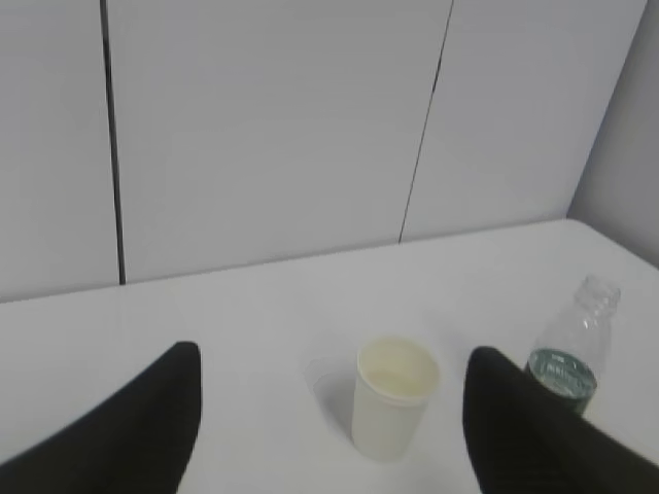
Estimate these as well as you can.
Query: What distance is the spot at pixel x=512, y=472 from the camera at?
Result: 3.7 in
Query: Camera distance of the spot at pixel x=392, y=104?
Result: 25.6 in
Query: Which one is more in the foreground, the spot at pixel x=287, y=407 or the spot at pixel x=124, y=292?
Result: The spot at pixel x=287, y=407
